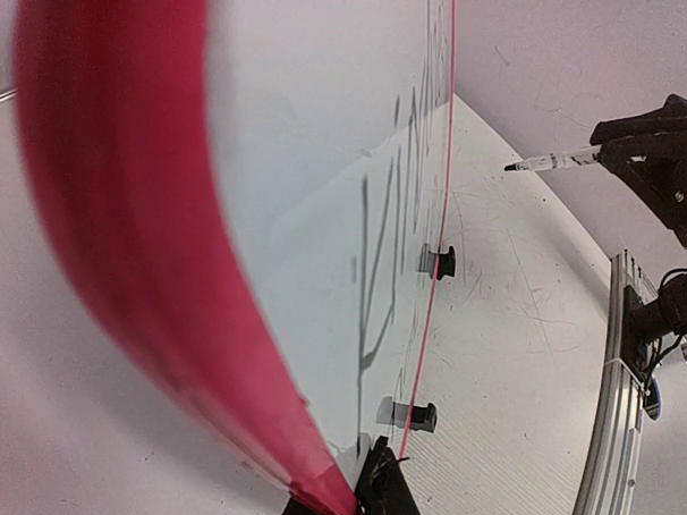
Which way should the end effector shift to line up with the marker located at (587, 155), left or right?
right
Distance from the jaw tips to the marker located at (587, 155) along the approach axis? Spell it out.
thirteen centimetres
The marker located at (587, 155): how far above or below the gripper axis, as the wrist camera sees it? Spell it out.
up: six centimetres
